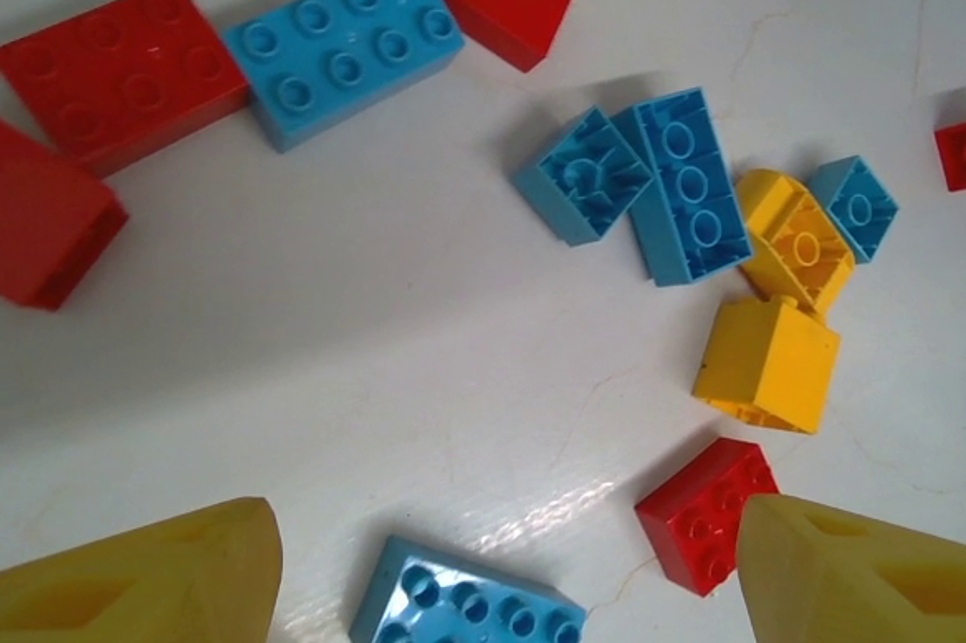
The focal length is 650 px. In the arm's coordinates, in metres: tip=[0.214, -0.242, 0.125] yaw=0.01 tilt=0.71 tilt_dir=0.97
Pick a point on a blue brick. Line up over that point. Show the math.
Blue brick: pixel (470, 628)
Going straight down, the gripper lands at: (345, 446)
Gap right in the image ≈ 0.032 m
Gap up in the image ≈ -0.051 m
Image right, in the arm's axes = (cos(yaw), sin(yaw)) = (cos(0.01), sin(0.01)) = (1.000, 0.010)
Image up, in the arm's axes = (-sin(yaw), cos(yaw)) = (-0.010, 1.000)
Move = gap right * image right + gap up * image up = 0.032 * (1.000, 0.010) + (-0.051) * (-0.010, 1.000) = (0.033, -0.051) m
Target = tip + move = (0.214, -0.242) + (0.033, -0.051) = (0.247, -0.293) m
Distance to move = sqrt(0.033^2 + (-0.051)^2) = 0.061 m
Lined up before moving (within 0.02 m)? 0.061 >= 0.02, so no
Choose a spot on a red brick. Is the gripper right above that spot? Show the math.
Red brick: pixel (712, 514)
Going straight down, the gripper lands at: (345, 446)
Gap right in the image ≈ 0.121 m
Gap up in the image ≈ -0.029 m
Image right, in the arm's axes = (cos(yaw), sin(yaw)) = (cos(0.01), sin(0.01)) = (1.000, 0.010)
Image up, in the arm's axes = (-sin(yaw), cos(yaw)) = (-0.010, 1.000)
Move = gap right * image right + gap up * image up = 0.121 * (1.000, 0.010) + (-0.029) * (-0.010, 1.000) = (0.121, -0.028) m
Target = tip + move = (0.214, -0.242) + (0.121, -0.028) = (0.335, -0.270) m
Distance to move = sqrt(0.121^2 + (-0.028)^2) = 0.124 m
Lined up (within 0.02 m)? 0.124 >= 0.02, so no
